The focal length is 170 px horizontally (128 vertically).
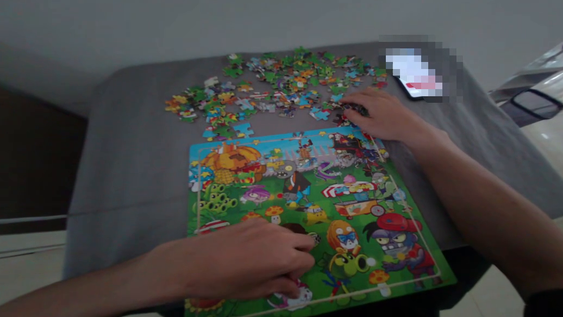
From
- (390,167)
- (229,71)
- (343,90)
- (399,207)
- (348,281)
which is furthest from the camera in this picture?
(229,71)

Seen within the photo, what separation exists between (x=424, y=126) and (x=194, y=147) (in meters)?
0.326

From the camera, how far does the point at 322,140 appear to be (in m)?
0.277

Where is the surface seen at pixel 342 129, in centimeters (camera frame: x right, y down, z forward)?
(10.3, -6.5, 28.3)

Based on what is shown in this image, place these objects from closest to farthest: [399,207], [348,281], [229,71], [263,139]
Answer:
[348,281] → [399,207] → [263,139] → [229,71]

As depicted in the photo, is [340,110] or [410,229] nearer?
[410,229]

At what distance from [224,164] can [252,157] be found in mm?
41

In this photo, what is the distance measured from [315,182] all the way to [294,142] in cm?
9.1

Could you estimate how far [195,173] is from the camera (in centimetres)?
26.9

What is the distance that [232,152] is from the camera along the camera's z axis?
28.1 centimetres

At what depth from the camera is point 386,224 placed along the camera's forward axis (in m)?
0.200

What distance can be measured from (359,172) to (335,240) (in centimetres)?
12.6

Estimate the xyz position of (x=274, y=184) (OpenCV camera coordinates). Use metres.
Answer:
(-0.009, 0.049, 0.249)

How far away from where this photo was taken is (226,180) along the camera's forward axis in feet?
0.848

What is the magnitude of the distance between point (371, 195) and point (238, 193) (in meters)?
0.183

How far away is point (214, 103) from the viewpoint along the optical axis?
1.067 feet

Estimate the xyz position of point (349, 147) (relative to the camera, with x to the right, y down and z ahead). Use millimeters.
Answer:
(109, -22, 264)

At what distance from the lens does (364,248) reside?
0.629 ft

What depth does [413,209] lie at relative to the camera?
204 millimetres

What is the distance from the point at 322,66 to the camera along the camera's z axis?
35.1cm

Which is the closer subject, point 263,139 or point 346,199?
point 346,199

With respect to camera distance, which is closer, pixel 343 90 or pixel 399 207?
pixel 399 207

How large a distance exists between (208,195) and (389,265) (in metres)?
0.255
